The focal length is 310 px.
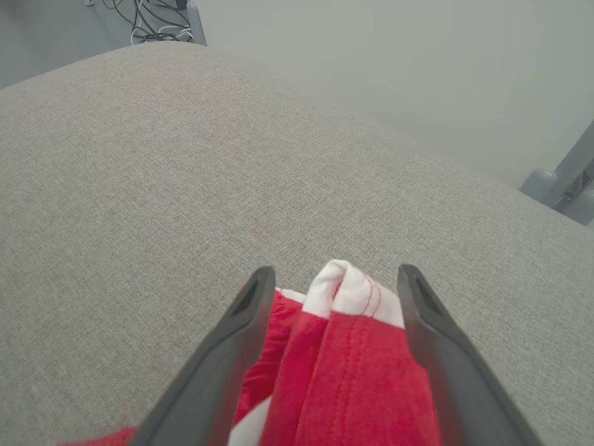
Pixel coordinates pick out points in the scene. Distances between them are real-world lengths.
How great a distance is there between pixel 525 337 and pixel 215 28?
95.2 centimetres

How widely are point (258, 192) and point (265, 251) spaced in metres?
0.05

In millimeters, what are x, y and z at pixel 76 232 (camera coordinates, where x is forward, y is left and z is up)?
(202, 135, -6)

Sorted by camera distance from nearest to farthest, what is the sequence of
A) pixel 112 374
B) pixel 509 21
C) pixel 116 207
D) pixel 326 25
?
pixel 112 374
pixel 116 207
pixel 509 21
pixel 326 25

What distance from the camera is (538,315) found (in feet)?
0.55

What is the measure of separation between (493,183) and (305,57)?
544 millimetres

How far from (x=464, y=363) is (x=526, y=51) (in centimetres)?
48.5

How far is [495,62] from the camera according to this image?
40.6 centimetres

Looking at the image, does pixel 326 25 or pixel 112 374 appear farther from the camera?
pixel 326 25

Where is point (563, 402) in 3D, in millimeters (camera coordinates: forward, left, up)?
(137, -134, -91)

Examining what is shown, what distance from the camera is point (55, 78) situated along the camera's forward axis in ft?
1.14

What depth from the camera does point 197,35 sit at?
0.90 meters

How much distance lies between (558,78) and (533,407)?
0.43 m

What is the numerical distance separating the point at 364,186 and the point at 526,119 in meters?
0.36

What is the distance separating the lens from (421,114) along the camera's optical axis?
0.54 metres

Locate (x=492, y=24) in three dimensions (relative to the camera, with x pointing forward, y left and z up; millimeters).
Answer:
(382, -265, 272)

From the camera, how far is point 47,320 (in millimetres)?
168

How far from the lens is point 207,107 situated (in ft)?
1.00

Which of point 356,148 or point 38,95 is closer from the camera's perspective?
point 356,148

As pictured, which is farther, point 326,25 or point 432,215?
point 326,25

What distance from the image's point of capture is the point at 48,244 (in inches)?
7.79

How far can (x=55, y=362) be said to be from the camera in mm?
155

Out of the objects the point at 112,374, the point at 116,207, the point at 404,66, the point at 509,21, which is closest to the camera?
the point at 112,374
